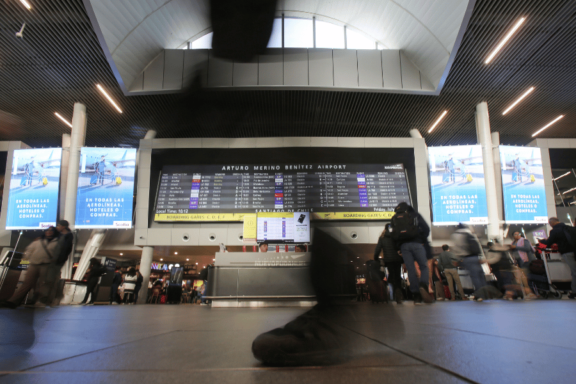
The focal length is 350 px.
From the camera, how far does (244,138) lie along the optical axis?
37.7ft

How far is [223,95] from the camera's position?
4.41 ft

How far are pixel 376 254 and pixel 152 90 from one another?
776 centimetres

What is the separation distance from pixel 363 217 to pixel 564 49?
6474 millimetres

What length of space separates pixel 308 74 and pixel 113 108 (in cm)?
602

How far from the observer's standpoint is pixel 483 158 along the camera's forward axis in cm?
1066

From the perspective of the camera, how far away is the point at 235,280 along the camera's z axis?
21.8 feet

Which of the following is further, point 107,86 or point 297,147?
point 297,147

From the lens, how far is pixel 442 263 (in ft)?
26.4

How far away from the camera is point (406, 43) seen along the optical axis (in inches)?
376

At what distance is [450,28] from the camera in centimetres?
789

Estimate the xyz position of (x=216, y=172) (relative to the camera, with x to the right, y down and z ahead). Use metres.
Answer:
(-2.33, -0.64, 11.27)

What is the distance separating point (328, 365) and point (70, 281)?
10.9 meters

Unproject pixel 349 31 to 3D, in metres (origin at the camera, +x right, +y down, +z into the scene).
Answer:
(1.92, -5.00, 10.73)

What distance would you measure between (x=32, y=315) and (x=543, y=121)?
14487mm

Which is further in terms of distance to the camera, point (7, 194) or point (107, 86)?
point (7, 194)

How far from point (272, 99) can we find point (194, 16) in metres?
8.61

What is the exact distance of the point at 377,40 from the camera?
10.4 meters

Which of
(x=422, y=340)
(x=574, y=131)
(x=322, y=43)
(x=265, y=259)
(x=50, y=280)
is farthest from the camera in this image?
(x=574, y=131)

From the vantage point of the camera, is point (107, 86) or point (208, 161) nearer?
point (107, 86)

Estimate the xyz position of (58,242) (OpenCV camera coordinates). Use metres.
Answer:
(-3.26, 0.72, 4.92)

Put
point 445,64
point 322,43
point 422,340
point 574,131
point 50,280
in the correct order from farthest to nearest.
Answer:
1. point 574,131
2. point 322,43
3. point 445,64
4. point 50,280
5. point 422,340

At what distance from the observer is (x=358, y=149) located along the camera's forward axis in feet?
37.4
